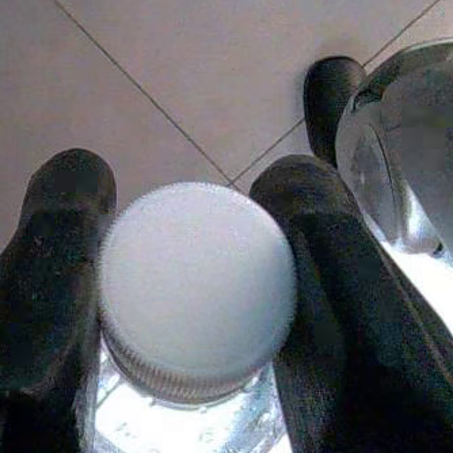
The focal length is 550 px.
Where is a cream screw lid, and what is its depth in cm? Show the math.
Pixel: (197, 263)
Edges: (190, 184), (205, 400)
Apparent size = sqrt((205 - 190)^2 + (400 - 184)^2) = 217 px
Actual size: about 2.8 cm
Depth = focal length * actual size / apparent size = 550 * 2.8 / 217 = 7.1 cm
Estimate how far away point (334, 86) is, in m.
0.581
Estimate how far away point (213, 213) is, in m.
0.074
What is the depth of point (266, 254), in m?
0.072
